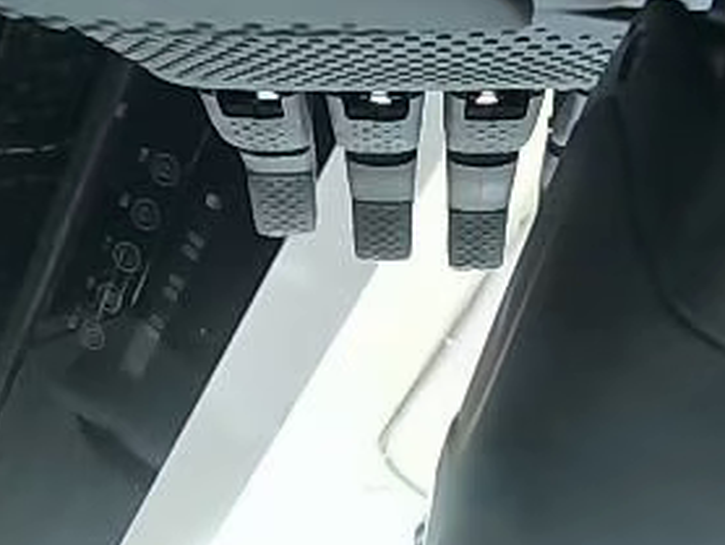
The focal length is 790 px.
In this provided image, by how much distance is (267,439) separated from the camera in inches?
15.47

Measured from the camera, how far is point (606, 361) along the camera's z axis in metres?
0.069

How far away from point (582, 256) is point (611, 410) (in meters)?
0.014

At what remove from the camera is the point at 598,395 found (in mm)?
71

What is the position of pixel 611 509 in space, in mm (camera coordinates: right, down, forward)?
(24, 22, 74)

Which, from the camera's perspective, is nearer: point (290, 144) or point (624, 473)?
point (624, 473)

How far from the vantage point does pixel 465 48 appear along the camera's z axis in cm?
9.4

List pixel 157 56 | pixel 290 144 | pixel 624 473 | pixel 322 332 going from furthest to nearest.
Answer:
pixel 322 332
pixel 290 144
pixel 157 56
pixel 624 473

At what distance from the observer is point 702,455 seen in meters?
0.068

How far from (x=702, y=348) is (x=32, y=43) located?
0.419 meters

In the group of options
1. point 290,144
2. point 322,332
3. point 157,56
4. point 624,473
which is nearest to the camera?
point 624,473

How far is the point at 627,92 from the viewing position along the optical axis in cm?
6.5

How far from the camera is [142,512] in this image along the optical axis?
1.418ft

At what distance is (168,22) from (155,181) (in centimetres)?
34.5

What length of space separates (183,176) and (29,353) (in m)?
0.152

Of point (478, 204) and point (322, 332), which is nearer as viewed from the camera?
point (478, 204)

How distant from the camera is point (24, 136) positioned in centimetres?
43.3

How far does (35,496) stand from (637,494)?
0.493 m

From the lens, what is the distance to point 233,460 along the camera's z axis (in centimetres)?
40.3

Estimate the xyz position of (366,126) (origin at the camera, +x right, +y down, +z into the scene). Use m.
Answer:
(0.001, -0.031, 0.168)

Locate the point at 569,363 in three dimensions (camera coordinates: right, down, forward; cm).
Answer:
(1.9, 0.8, 7.2)

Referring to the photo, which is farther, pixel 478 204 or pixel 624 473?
pixel 478 204

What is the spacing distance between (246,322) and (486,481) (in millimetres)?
298
